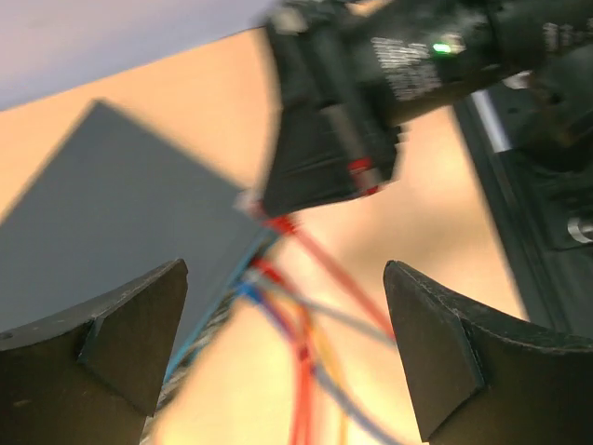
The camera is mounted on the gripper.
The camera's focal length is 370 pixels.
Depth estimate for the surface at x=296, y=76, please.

17.1cm

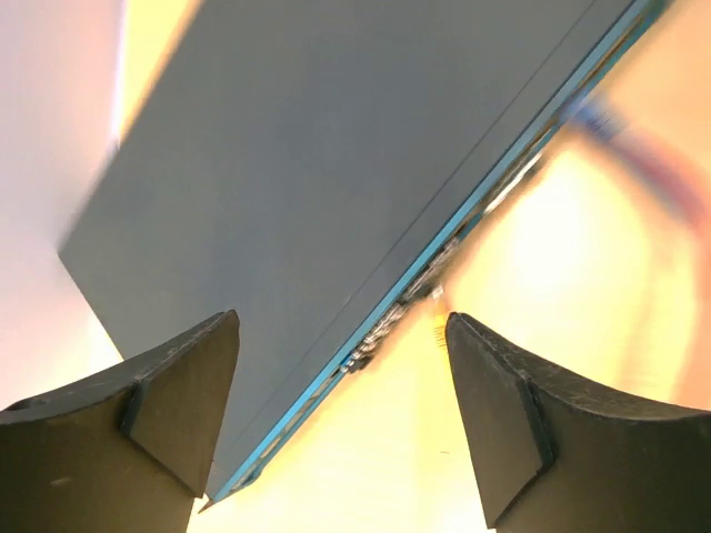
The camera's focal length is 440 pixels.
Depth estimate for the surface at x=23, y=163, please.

39.4cm

